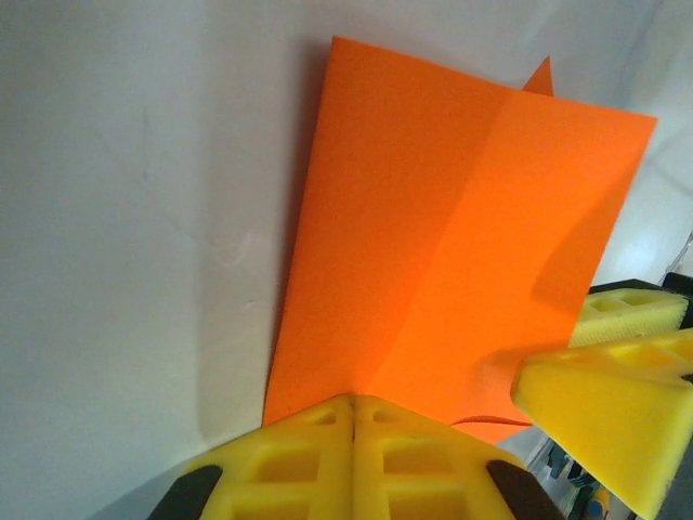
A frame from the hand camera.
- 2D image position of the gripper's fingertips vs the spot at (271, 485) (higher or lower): higher
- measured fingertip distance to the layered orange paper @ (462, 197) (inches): 2
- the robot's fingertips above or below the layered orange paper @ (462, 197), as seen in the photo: below
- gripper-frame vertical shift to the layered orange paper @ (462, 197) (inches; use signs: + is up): 2
